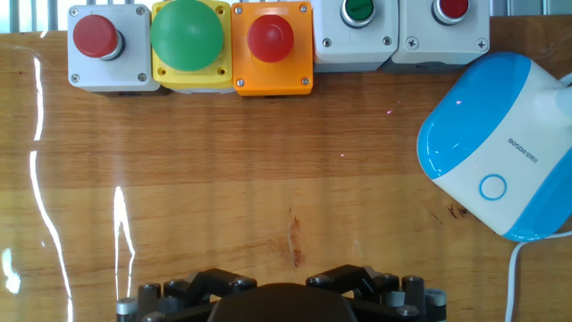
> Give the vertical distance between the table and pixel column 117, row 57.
72 mm
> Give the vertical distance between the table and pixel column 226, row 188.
0 mm
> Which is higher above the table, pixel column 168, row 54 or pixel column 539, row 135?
pixel column 168, row 54
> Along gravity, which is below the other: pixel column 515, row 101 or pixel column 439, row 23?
pixel column 515, row 101
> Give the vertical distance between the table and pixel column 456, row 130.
27 mm
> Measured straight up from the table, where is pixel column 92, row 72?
68 mm
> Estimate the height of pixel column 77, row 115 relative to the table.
0 mm
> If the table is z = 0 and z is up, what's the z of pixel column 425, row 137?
19 mm
